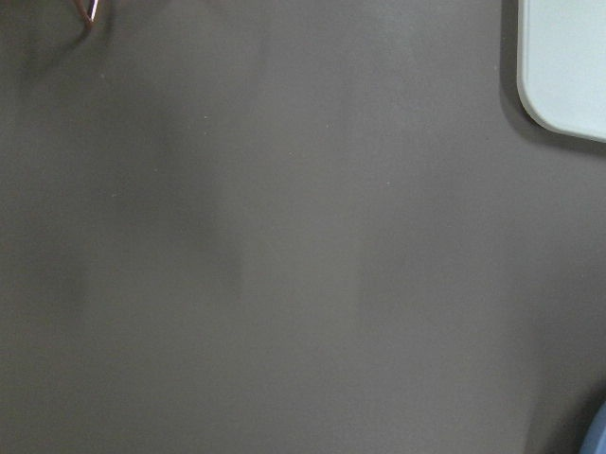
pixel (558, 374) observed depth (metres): 0.296
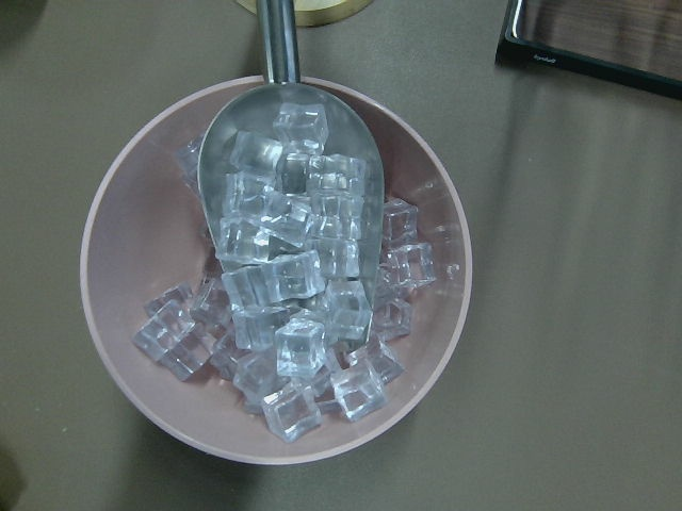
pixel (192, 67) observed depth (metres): 0.360
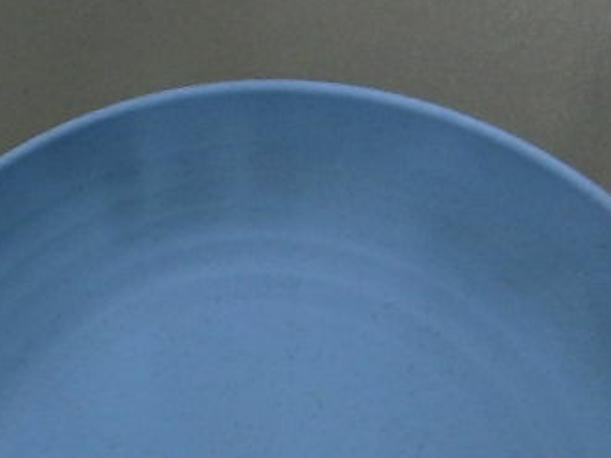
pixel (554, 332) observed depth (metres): 0.194
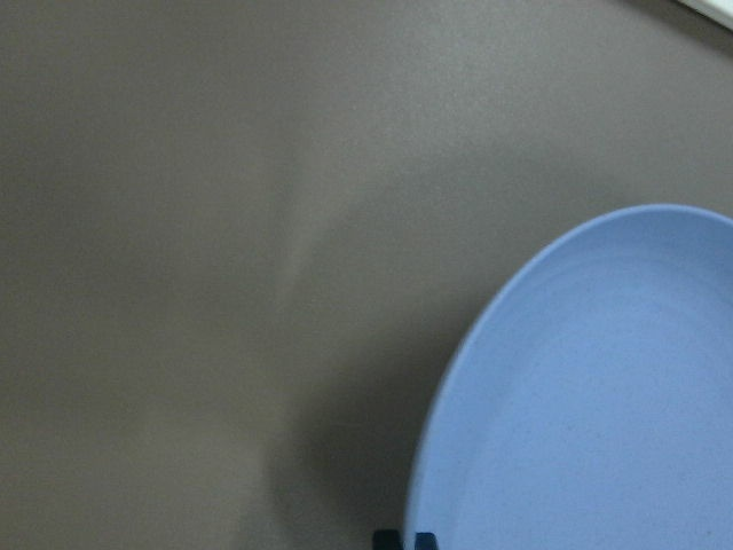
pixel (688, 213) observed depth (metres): 0.197
